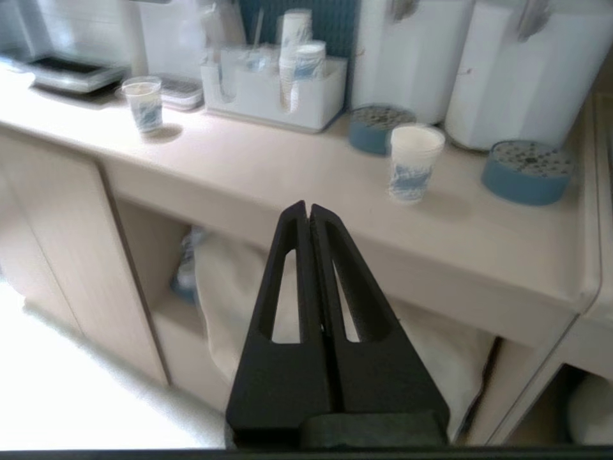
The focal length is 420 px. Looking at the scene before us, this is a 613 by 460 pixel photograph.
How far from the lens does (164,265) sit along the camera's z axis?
1076 millimetres

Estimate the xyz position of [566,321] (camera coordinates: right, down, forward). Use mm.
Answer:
(313, 110, 525)

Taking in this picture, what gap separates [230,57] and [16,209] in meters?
0.773

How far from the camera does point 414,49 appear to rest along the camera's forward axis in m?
0.741

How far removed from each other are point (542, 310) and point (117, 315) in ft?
3.495

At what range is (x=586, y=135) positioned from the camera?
2.567 feet

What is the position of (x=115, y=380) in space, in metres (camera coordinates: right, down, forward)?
(-0.646, 0.508, 1.343)

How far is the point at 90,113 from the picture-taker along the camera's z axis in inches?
35.27

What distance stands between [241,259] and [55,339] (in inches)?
38.45

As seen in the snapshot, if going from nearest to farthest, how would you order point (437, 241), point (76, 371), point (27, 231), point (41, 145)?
point (437, 241), point (41, 145), point (27, 231), point (76, 371)

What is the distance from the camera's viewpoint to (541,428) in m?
0.883

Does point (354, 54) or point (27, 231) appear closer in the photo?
point (354, 54)

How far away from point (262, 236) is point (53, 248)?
770 mm

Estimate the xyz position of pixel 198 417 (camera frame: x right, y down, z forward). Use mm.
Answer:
(-337, 580, 1250)

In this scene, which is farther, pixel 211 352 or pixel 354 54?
pixel 211 352

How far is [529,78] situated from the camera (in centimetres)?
65.9

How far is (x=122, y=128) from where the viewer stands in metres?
0.833

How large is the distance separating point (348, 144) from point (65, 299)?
42.84 inches

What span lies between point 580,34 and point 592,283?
14.47 inches

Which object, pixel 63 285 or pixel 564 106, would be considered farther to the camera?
pixel 63 285

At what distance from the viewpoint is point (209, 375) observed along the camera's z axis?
3.671 feet

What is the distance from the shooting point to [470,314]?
581 millimetres

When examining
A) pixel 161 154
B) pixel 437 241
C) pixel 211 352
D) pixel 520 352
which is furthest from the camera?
pixel 211 352
